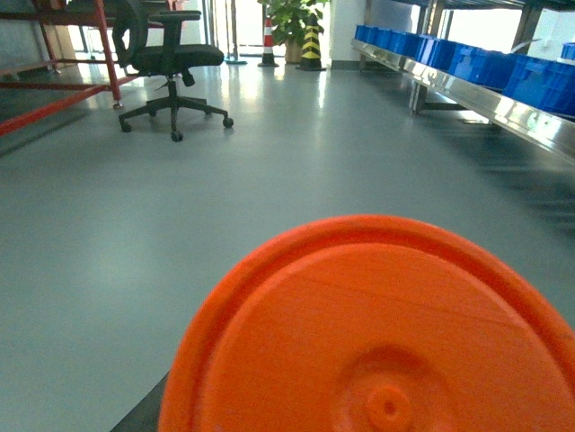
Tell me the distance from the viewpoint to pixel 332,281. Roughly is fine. 78 mm
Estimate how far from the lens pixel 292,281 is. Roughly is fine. 78 mm
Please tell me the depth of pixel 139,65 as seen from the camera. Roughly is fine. 1922 mm
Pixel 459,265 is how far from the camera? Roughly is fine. 77 mm
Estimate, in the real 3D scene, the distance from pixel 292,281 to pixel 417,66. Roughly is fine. 2445 mm
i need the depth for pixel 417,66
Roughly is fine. 2185 mm
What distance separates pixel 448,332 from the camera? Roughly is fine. 76 mm
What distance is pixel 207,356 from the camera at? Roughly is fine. 78 mm
